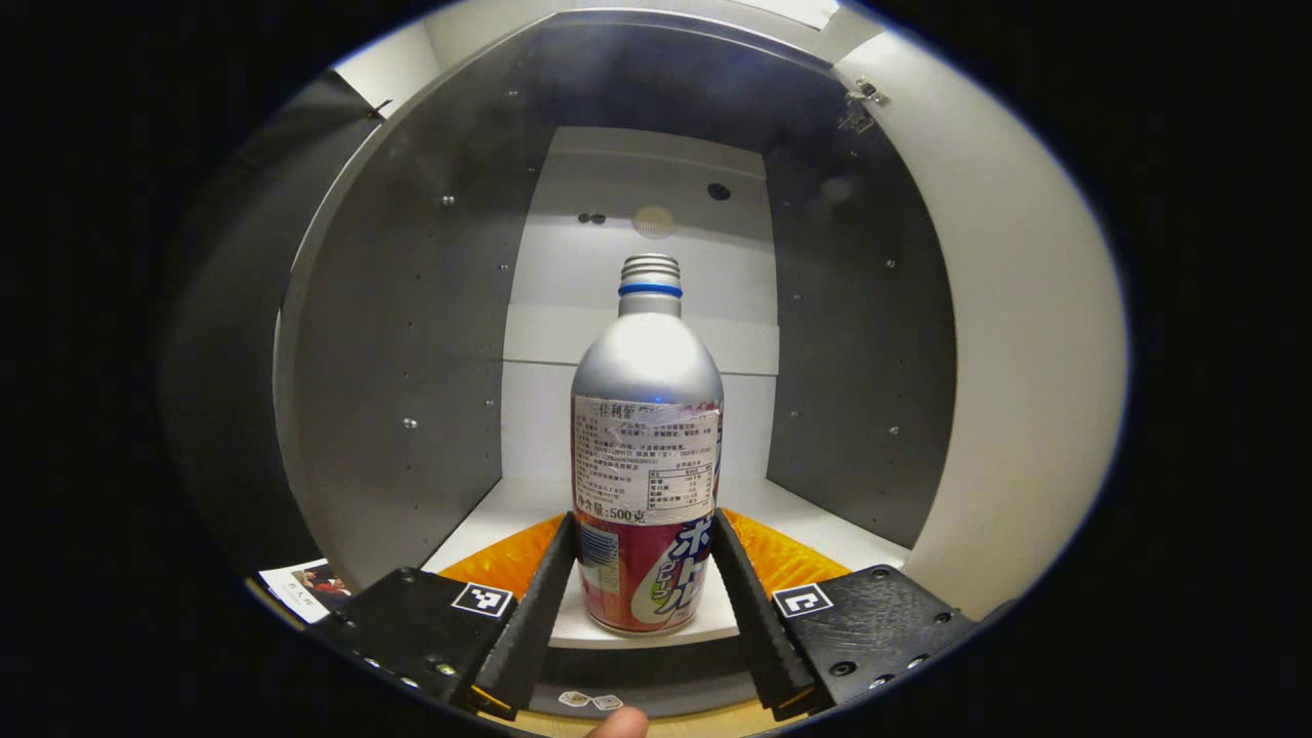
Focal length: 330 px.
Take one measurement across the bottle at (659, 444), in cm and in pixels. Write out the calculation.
True size ≈ 5.0 cm
Endpoints: (571, 444), (721, 444)
Apparent size = 721 − 571 = 150 px
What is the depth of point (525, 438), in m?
0.363
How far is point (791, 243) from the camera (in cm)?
37.6
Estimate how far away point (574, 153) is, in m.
0.383
